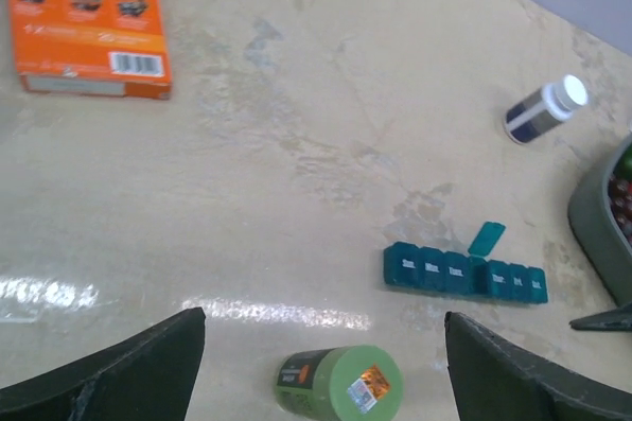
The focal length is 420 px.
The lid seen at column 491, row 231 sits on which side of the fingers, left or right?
Right.
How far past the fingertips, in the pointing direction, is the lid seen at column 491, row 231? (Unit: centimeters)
Approximately 20.3 cm.
